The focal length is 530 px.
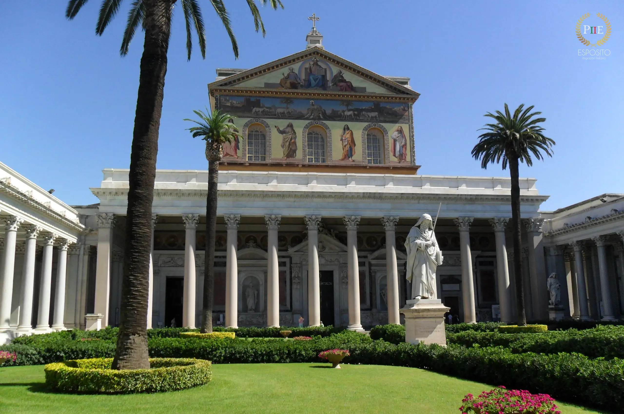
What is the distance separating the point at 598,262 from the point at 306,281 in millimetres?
22135

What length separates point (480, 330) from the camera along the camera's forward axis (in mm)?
30125

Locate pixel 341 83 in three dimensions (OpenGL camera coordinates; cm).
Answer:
(242, 1028, -4444)

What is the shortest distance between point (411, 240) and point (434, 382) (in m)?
6.84

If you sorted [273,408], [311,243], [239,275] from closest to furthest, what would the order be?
[273,408] → [311,243] → [239,275]

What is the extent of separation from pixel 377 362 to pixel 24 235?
25.0 meters

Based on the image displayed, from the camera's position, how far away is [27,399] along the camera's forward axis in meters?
11.5

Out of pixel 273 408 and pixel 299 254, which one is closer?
pixel 273 408

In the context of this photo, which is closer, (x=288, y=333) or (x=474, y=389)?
(x=474, y=389)

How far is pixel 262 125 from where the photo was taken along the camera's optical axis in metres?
43.2

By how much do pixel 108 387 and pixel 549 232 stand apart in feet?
122

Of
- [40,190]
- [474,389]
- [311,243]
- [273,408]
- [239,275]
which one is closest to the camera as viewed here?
[273,408]

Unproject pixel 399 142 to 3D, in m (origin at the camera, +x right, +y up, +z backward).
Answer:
(7.24, 5.35, -44.19)

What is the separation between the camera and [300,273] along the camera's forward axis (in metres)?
43.6

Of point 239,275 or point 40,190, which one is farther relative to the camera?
point 239,275

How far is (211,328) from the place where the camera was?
2742 centimetres

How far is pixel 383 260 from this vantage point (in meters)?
45.2

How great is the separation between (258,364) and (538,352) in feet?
31.8

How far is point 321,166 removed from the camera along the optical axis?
42562 mm

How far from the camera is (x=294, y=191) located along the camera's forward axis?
3575 cm

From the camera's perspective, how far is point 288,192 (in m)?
35.7

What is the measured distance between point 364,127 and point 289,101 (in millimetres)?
6503

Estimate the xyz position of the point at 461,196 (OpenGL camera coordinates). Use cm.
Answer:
(1042, 72, -3741)
